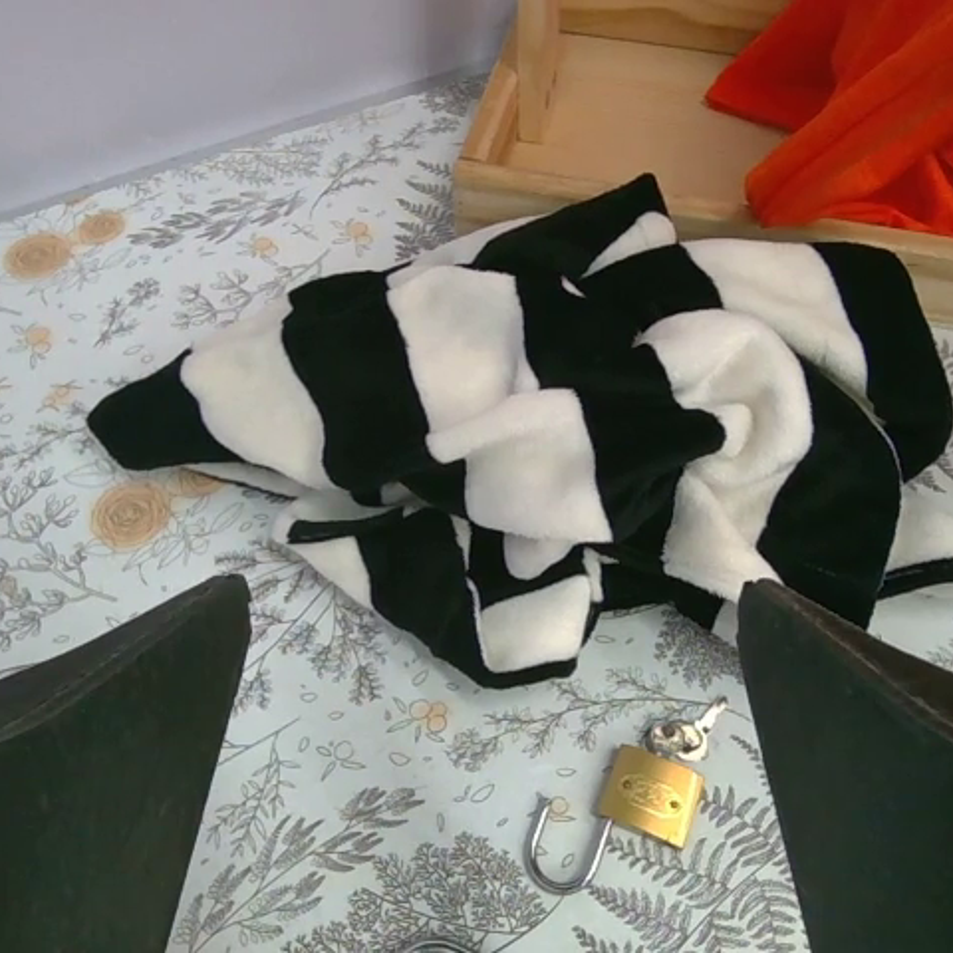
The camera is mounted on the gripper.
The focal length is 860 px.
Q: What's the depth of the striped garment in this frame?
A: 33 centimeters.
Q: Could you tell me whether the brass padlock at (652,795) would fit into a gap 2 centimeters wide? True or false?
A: False.
